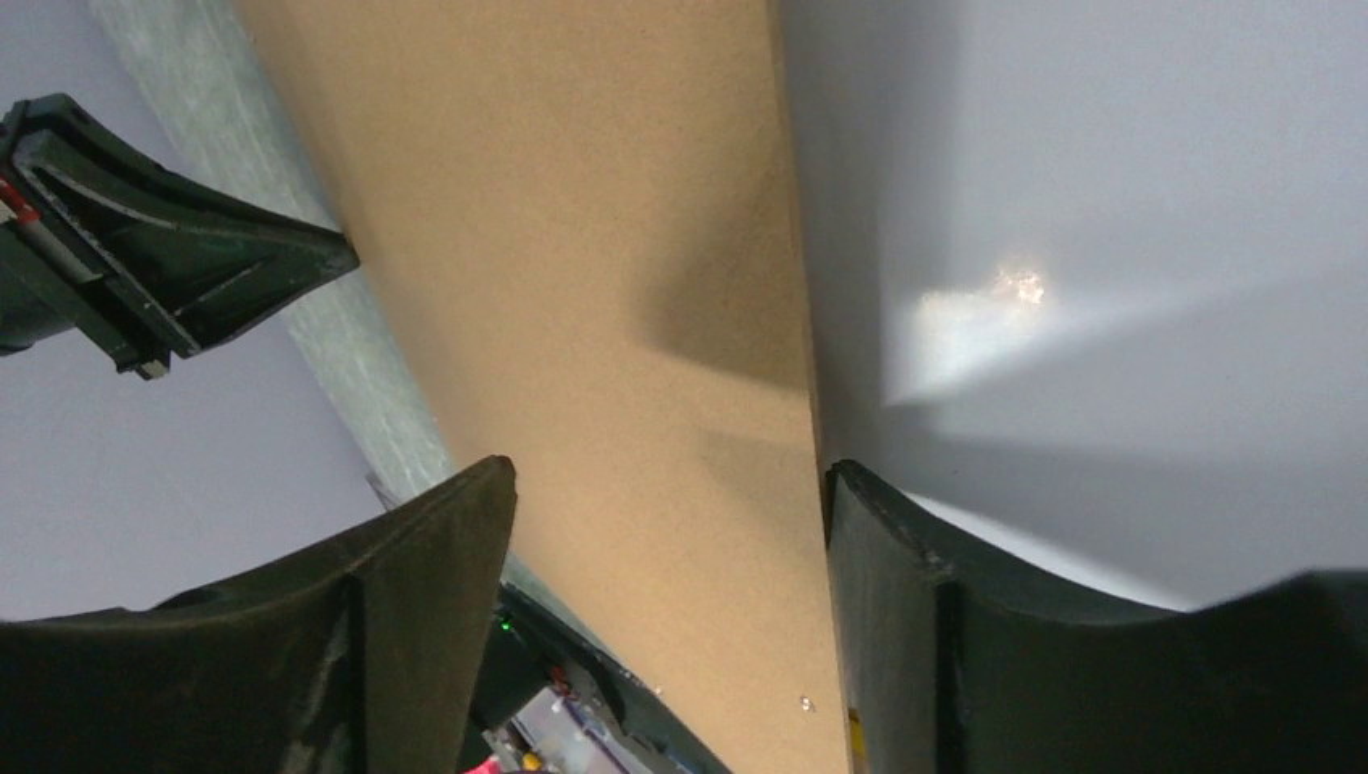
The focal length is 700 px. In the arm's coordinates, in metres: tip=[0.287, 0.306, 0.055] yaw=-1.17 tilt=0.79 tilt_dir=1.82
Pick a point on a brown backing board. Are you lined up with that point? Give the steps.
Brown backing board: pixel (549, 137)
Spot straight below the gripper: (763, 401)
Offset right in the image ≈ -0.073 m
Offset up in the image ≈ 0.041 m
Image right, in the arm's axes = (cos(yaw), sin(yaw)) = (cos(-1.17), sin(-1.17)) = (0.390, -0.921)
Image up, in the arm's axes = (-sin(yaw), cos(yaw)) = (0.921, 0.390)
Move = offset right × image right + offset up × image up = -0.073 × (0.390, -0.921) + 0.041 × (0.921, 0.390) = (0.009, 0.083) m
Target = tip + move = (0.287, 0.306) + (0.009, 0.083) = (0.296, 0.389) m
Distance to move = √(0.009² + 0.083²) = 0.083 m
Lined up (within 0.02 m)? 0.083 ≥ 0.02, so no
